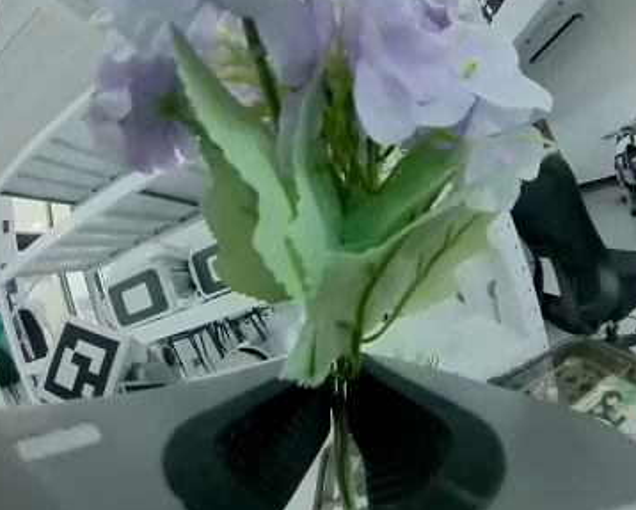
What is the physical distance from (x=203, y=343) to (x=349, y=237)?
3029mm

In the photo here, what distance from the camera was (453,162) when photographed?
75 millimetres

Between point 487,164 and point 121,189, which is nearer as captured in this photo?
point 487,164

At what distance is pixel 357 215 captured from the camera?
85 millimetres

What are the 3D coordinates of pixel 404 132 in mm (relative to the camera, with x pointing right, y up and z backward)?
(24, 34, -68)

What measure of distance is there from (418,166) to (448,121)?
1.7cm

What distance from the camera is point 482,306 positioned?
0.889 m

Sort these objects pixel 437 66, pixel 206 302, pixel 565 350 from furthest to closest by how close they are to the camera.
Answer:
1. pixel 206 302
2. pixel 565 350
3. pixel 437 66

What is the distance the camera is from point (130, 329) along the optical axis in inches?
25.17

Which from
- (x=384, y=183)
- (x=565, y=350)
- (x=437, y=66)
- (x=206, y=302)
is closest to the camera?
(x=437, y=66)

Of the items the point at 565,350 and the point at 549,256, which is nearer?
the point at 565,350

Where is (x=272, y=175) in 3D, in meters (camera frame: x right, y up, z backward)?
(-0.013, 0.022, -0.074)

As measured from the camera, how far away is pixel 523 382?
1.180 ft

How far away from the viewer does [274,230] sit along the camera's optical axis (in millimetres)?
78

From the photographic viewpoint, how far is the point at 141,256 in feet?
2.239

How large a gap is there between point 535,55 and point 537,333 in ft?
12.594

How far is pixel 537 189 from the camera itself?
0.651 metres

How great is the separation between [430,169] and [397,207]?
0.054ft

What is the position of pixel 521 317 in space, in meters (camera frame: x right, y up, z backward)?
(0.528, -0.177, -0.591)

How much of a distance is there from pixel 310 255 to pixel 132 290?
2.560 feet

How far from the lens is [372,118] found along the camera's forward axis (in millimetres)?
67

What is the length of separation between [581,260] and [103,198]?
1.450 m

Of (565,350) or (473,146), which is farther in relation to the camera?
(565,350)
